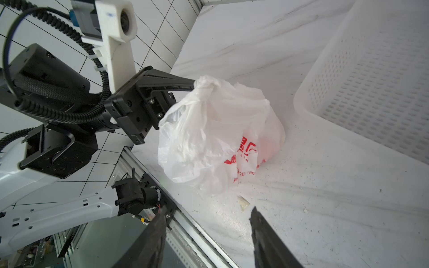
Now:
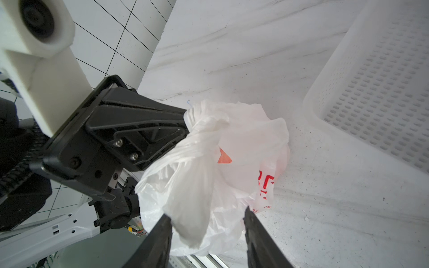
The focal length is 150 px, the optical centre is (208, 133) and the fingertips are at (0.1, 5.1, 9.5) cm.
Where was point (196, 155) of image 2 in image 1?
[196, 100]
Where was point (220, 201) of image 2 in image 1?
[209, 146]
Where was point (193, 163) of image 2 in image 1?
[194, 105]
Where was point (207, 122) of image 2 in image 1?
[204, 83]
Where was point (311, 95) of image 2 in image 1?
[301, 92]
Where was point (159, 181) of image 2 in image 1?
[173, 122]
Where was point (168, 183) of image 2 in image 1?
[179, 120]
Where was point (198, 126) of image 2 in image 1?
[199, 85]
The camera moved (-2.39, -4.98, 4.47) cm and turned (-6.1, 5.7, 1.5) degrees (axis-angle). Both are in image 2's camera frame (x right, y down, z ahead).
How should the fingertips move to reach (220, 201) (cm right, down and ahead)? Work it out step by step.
Same point in image 1: (209, 146)
Lens distortion: small
Corrected for the turn = (209, 146) rotated by (6.1, -5.7, -1.5) degrees = (194, 130)
Parallax in y = 130 − 201 = -71 px
Pixels from centre = 130 − 133 = -3 px
Depth = (focal length × move down − pixels from centre × move ahead) / parallax = (150 × (-4.98) − (-3) × 4.47) / (-71) = (-747 − (-13.41)) / (-71) = -733.59 / (-71) = 10.3 cm
Right of the camera ≈ 0.8 cm
Down from the camera ≈ 4.3 cm
Offset = (right, down, depth) − fingertips = (0.8, 4.3, 10.3) − (0.1, 5.1, 9.5) = (0.7, -0.8, 0.8) cm
Would the fingertips close on that exact spot? maybe
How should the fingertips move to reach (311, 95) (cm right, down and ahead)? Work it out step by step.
Same point in image 1: (301, 92)
Lens distortion: small
Corrected for the turn = (301, 92) rotated by (6.1, -5.7, -1.5) degrees = (283, 75)
Parallax in x = 283 − 311 = -28 px
Pixels from centre = 283 − 208 = 75 px
Depth = (focal length × move right − pixels from centre × move ahead) / parallax = (150 × (-2.39) − 75 × 4.47) / (-28) = (-358.5 − 335.25) / (-28) = -693.75 / (-28) = 24.8 cm
Right of the camera ≈ 17.2 cm
Down from the camera ≈ -6.0 cm
Offset = (right, down, depth) − fingertips = (17.2, -6.0, 24.8) − (0.1, 5.1, 9.5) = (17.1, -11.1, 15.3) cm
Would the fingertips close on that exact spot? no
